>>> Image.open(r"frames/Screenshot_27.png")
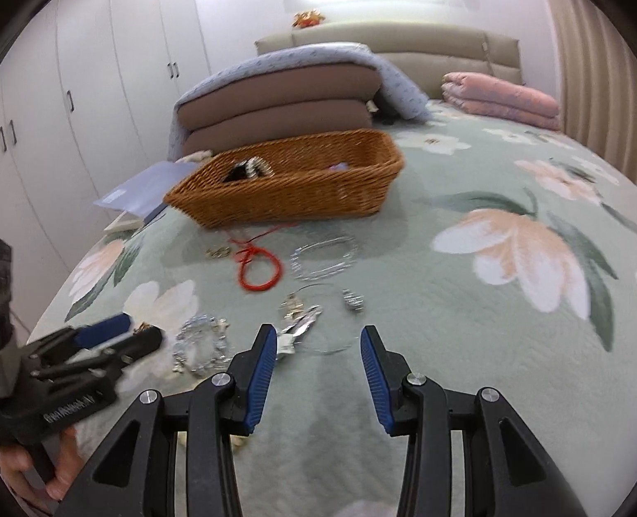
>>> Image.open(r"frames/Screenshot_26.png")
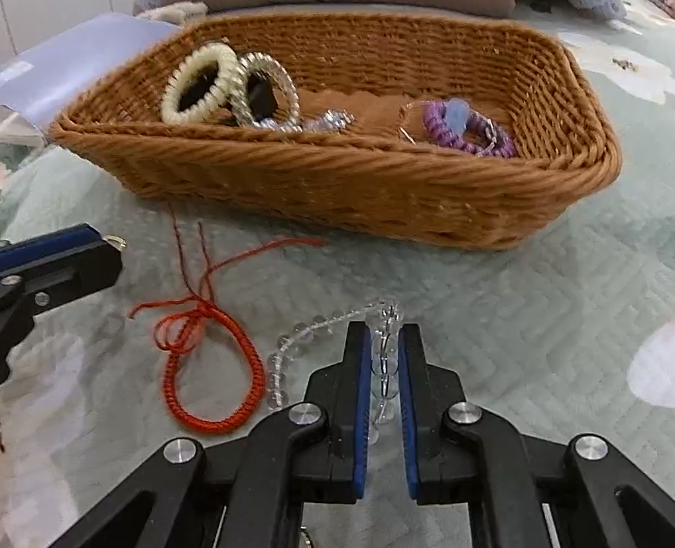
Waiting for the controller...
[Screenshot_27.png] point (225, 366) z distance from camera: 15.7 cm.
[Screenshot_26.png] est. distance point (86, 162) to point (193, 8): 37.8 cm.
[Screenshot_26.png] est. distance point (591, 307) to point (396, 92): 19.7 cm.
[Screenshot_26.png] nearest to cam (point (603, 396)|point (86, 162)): Point (603, 396).
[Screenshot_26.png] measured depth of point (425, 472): 6.7 cm.
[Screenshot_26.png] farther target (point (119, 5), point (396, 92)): Point (119, 5).
